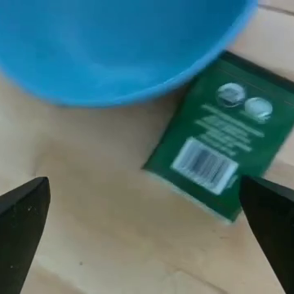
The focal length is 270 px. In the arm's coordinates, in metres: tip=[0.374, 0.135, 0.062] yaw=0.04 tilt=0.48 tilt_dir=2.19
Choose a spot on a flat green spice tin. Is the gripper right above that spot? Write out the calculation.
Flat green spice tin: pixel (228, 147)
Going straight down, the gripper lands at: (164, 181)
Offset right in the image ≈ 0.033 m
Offset up in the image ≈ 0.019 m
Image right, in the arm's axes = (cos(yaw), sin(yaw)) = (cos(0.04), sin(0.04)) = (0.999, 0.040)
Image up, in the arm's axes = (-sin(yaw), cos(yaw)) = (-0.040, 0.999)
Move = offset right * image right + offset up * image up = 0.033 * (0.999, 0.040) + 0.019 * (-0.040, 0.999) = (0.032, 0.020) m
New position = tip + move = (0.374, 0.135) + (0.032, 0.020) = (0.406, 0.155) m
Distance to move = sqrt(0.032^2 + 0.020^2) = 0.038 m
Lined up (within 0.02 m)? 0.038 >= 0.02, so no
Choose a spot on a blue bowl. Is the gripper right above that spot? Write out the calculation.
Blue bowl: pixel (110, 41)
Going straight down, the gripper lands at: (164, 181)
Offset right in the image ≈ -0.041 m
Offset up in the image ≈ 0.094 m
Image right, in the arm's axes = (cos(yaw), sin(yaw)) = (cos(0.04), sin(0.04)) = (0.999, 0.040)
Image up, in the arm's axes = (-sin(yaw), cos(yaw)) = (-0.040, 0.999)
Move = offset right * image right + offset up * image up = -0.041 * (0.999, 0.040) + 0.094 * (-0.040, 0.999) = (-0.045, 0.092) m
New position = tip + move = (0.374, 0.135) + (-0.045, 0.092) = (0.329, 0.227) m
Distance to move = sqrt((-0.045)^2 + 0.092^2) = 0.102 m
Lined up (within 0.02 m)? 0.102 >= 0.02, so no
